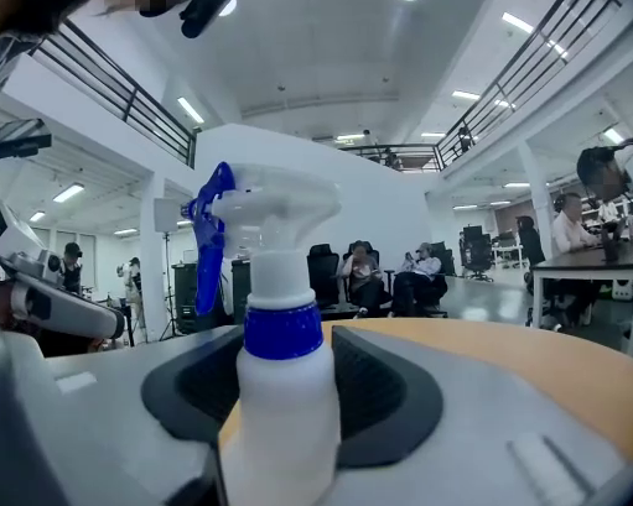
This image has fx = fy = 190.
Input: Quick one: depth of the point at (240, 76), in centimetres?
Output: 267.7cm
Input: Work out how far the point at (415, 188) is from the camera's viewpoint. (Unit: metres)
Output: 2.343m
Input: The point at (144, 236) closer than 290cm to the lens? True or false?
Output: true
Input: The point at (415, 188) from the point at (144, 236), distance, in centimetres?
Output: 361.1cm
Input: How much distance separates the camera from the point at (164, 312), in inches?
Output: 73.5in
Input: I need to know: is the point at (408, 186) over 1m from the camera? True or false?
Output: true
